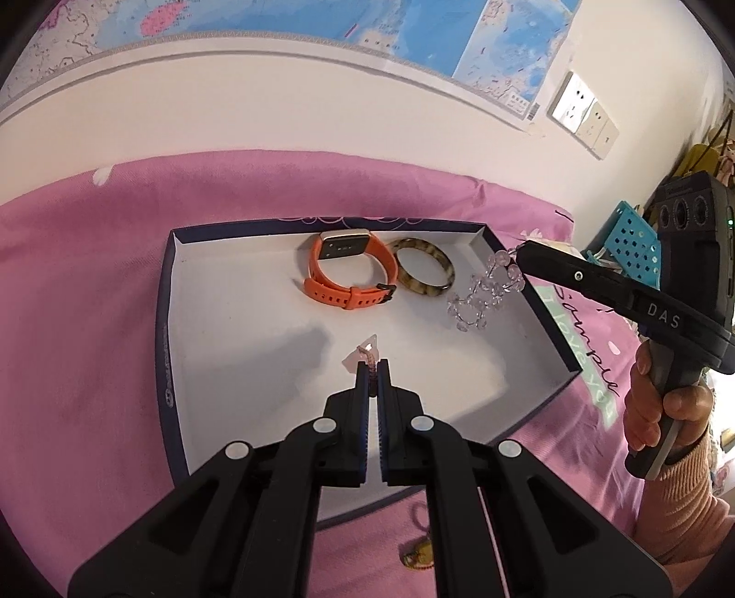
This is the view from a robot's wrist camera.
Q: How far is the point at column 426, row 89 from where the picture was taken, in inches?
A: The point at column 426, row 89 has a depth from the camera of 8.9in.
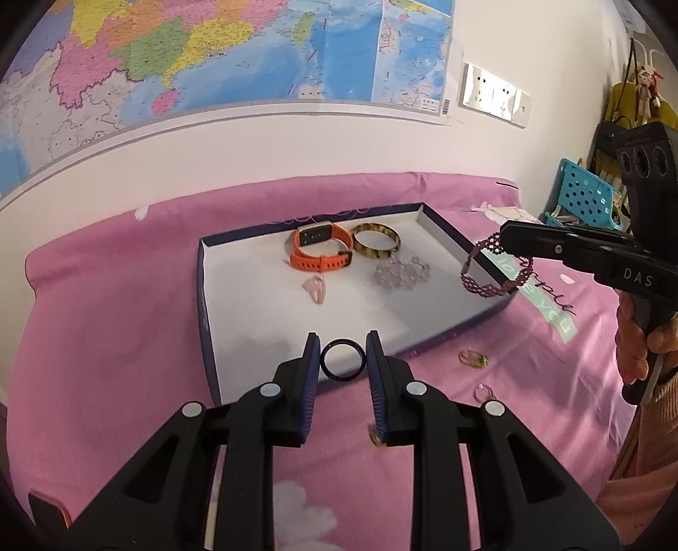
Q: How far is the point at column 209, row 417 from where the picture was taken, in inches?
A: The point at column 209, row 417 has a depth from the camera of 2.6in.
